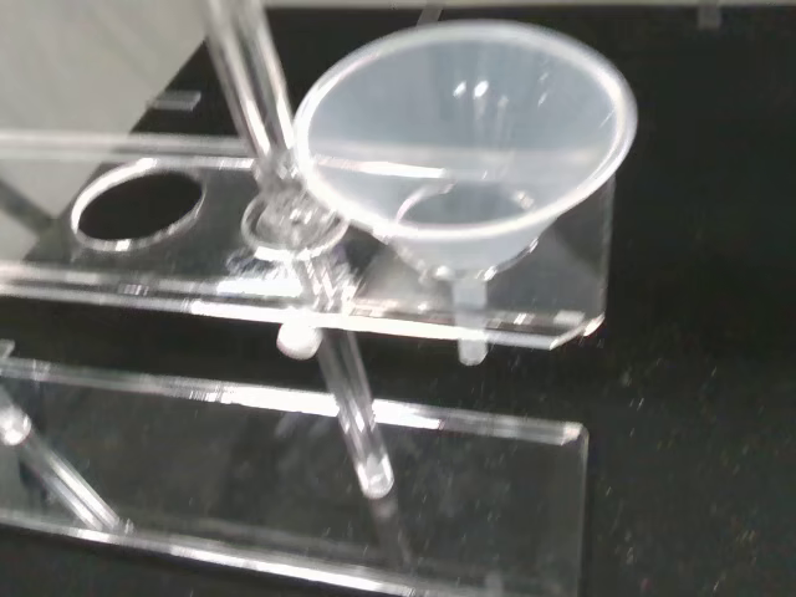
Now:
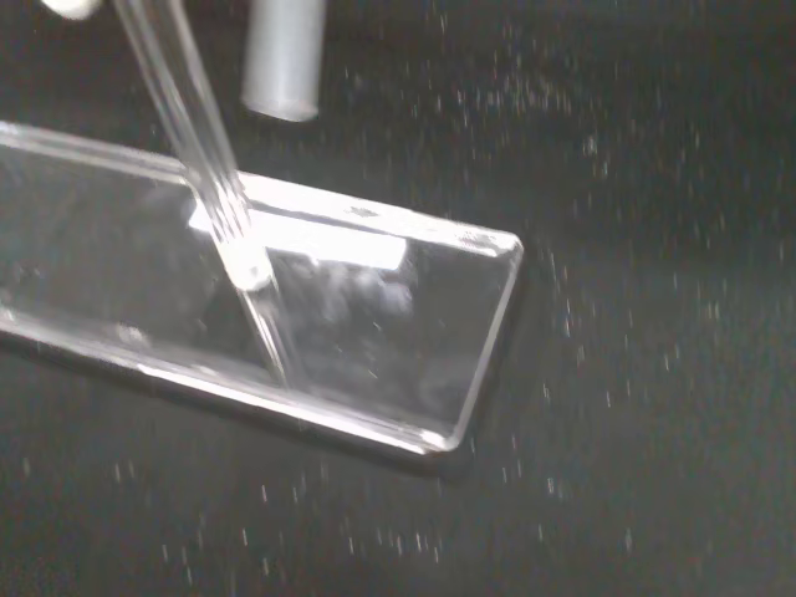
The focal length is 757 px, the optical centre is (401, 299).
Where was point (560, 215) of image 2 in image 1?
[617, 403]
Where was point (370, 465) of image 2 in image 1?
out of view
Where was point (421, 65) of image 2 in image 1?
hidden
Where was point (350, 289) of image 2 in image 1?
[458, 485]
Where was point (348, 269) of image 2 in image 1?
[452, 466]
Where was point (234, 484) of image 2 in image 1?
out of view
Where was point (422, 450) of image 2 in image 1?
out of view
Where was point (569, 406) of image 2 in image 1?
out of view
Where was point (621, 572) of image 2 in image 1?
out of view
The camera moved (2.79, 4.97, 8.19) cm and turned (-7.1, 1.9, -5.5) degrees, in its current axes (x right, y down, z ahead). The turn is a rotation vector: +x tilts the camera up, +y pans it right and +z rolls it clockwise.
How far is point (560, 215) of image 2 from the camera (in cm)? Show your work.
In image 1: (617, 403)
Lens distortion: small
Without the rotation = (617, 403) rotated by (7.1, -1.9, 5.5) degrees = (582, 327)
Parallax in y = 327 - 215 = 112 px
Pixels from centre = 327 - 299 = 28 px
Depth = (focal length * move down - pixels from centre * move ahead) / parallax = (757 * 4.97 - 28 * 8.19) / 112 = (3762.29 - 229.32) / 112 = 3532.97 / 112 = 31.5 cm
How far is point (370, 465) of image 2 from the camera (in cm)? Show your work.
In image 1: out of view, so can't triangulate
Depth by eye: about 25.9 cm
